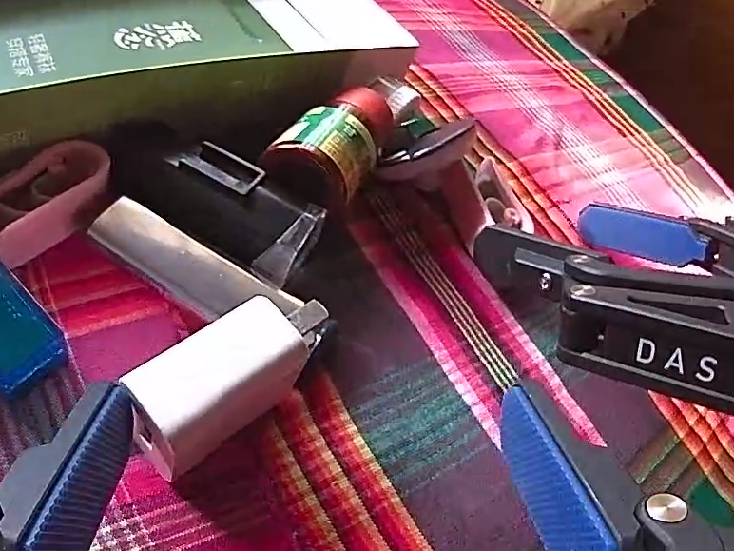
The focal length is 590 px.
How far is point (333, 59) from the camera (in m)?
0.218
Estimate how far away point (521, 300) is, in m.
0.205
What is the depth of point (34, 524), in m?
0.070
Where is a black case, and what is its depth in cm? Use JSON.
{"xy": [211, 197], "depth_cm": 17.1}
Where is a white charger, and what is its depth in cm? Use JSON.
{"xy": [220, 380], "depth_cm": 12.0}
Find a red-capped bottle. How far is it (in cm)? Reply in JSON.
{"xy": [327, 144], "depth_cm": 18.3}
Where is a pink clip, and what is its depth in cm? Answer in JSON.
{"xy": [46, 197], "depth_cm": 16.3}
